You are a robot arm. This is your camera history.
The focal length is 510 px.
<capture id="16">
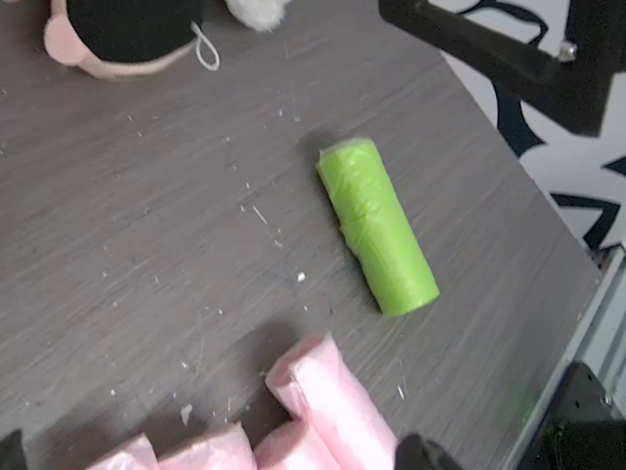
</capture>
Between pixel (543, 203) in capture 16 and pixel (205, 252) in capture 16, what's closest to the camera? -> Pixel (205, 252) in capture 16.
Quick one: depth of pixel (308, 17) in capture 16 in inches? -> 21.5 inches.
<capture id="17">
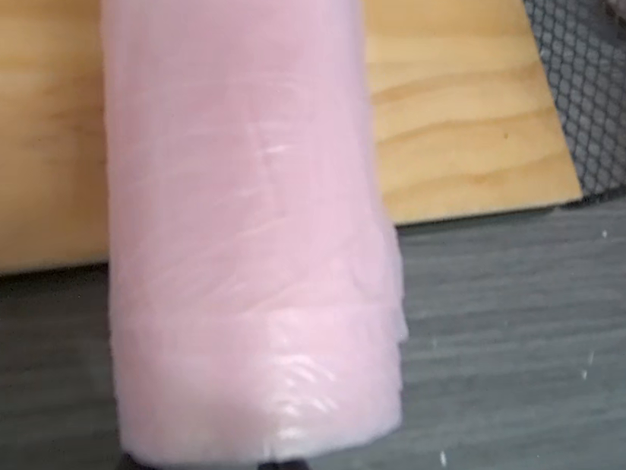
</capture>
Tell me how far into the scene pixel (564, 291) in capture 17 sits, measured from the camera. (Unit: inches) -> 7.0 inches.
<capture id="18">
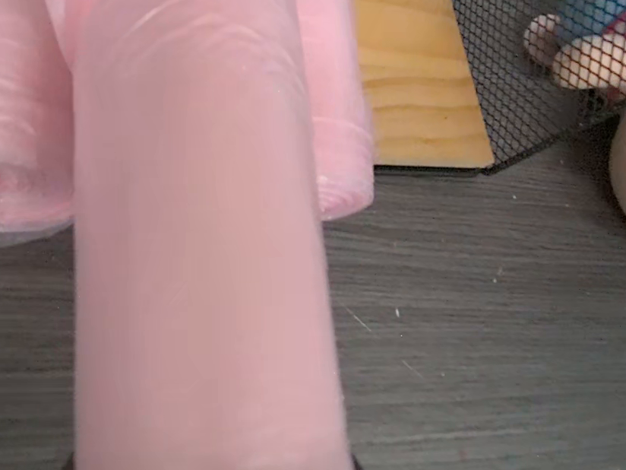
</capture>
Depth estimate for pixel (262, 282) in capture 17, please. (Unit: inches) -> 2.9 inches.
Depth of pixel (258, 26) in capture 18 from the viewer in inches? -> 3.4 inches.
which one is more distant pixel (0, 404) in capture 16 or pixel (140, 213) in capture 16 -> Pixel (140, 213) in capture 16.
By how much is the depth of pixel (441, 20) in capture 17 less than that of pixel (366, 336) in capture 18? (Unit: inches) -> 2.0 inches.
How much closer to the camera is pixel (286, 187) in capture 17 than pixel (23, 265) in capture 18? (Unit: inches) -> 2.8 inches.
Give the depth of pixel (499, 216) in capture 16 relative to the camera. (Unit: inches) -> 24.2 inches.
